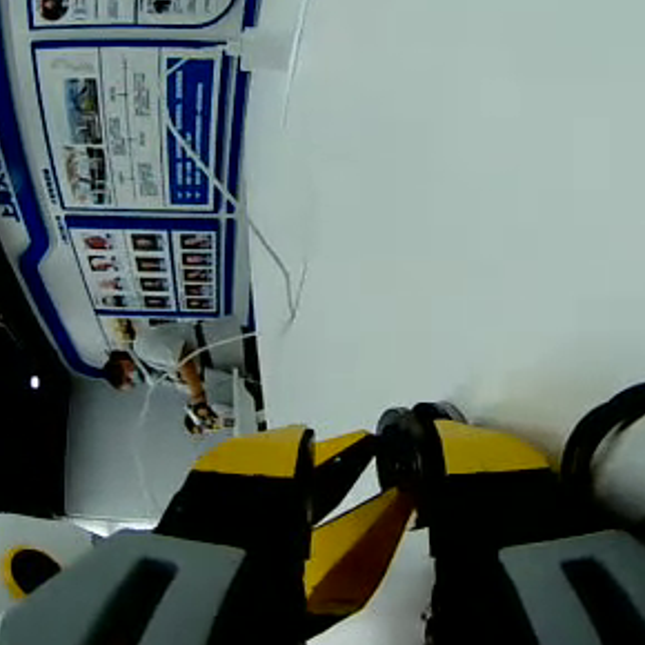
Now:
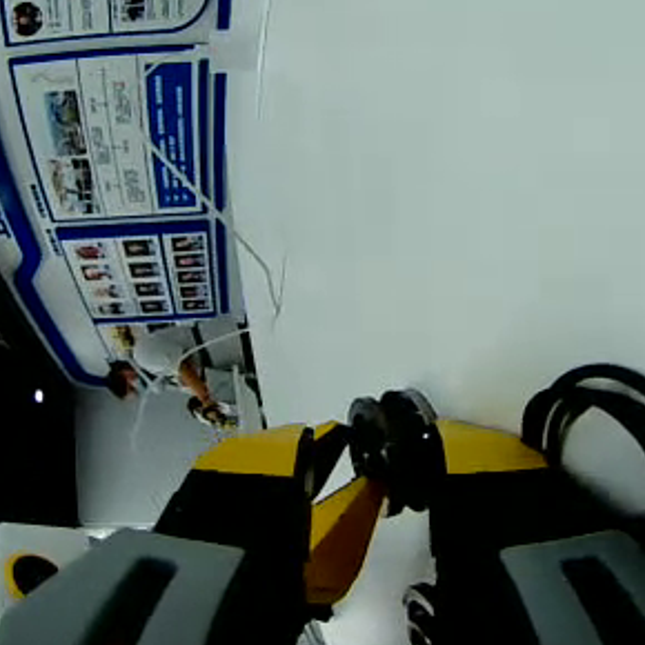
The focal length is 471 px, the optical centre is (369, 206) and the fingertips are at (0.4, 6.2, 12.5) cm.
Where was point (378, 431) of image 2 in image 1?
[411, 442]
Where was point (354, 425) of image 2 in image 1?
[384, 435]
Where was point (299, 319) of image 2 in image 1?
[317, 323]
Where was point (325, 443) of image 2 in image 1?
[352, 452]
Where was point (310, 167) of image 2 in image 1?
[344, 169]
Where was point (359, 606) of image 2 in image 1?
[375, 618]
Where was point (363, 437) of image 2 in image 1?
[394, 447]
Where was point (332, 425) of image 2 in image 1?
[361, 435]
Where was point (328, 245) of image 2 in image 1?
[359, 249]
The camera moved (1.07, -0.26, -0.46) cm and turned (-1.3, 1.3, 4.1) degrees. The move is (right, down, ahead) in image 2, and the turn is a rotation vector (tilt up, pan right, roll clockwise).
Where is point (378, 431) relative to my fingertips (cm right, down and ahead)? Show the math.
In image 1: (411, 442)
Lens distortion: too large to triangulate
Estimated depth ≈ 12.3 cm
Right of the camera ≈ 0.3 cm
Down from the camera ≈ 6.4 cm
Offset = (right, down, depth) - fingertips = (0.3, 6.4, 12.3) - (0.4, 6.2, 12.5) = (-0.1, 0.2, -0.2) cm
Between the fingers? yes
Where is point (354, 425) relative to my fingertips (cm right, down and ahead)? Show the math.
In image 1: (384, 435)
Lens distortion: too large to triangulate
Estimated depth ≈ 13.7 cm
Right of the camera ≈ -0.5 cm
Down from the camera ≈ 6.9 cm
Offset = (right, down, depth) - fingertips = (-0.5, 6.9, 13.7) - (0.4, 6.2, 12.5) = (-0.9, 0.7, 1.2) cm
Between the fingers? maybe
